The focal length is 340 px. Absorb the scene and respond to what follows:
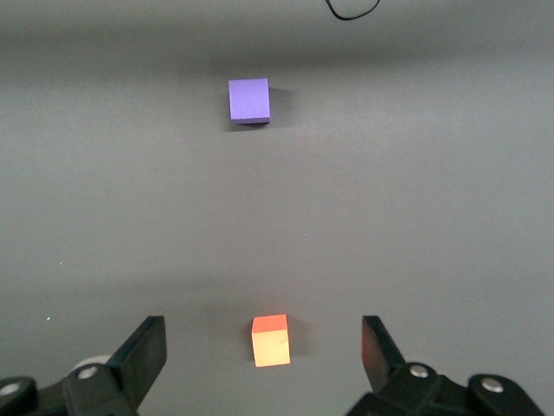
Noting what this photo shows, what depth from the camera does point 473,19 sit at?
0.569 meters

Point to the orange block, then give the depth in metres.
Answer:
(269, 340), 0.577 metres

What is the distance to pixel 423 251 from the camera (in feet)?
2.026

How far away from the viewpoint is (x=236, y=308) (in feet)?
2.065

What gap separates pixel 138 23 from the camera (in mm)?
565

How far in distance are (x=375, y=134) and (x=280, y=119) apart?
17.0 cm

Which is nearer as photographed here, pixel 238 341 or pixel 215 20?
pixel 215 20

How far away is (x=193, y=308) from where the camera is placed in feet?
2.062

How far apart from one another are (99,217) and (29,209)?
0.127 metres

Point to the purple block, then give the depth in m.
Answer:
(249,99), 0.529 m

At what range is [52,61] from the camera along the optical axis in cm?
57.2

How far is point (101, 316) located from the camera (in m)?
0.630

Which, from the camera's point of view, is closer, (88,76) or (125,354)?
(125,354)

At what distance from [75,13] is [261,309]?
61.1cm

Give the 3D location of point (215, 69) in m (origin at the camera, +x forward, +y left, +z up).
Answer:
(0.575, 0.109, 0.240)

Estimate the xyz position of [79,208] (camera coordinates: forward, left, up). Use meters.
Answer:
(0.604, 0.363, 0.002)

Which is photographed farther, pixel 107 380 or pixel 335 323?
pixel 335 323

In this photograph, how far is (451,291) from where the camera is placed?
2.059 feet

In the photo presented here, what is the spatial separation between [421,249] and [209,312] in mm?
413
